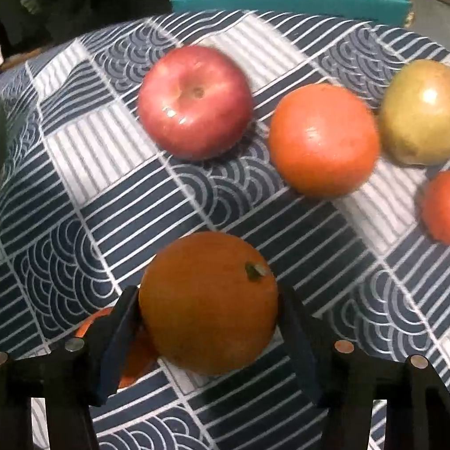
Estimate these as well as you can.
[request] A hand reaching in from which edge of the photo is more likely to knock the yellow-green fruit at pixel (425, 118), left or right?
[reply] right
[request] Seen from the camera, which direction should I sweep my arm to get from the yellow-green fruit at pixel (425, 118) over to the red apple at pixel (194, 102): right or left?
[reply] left
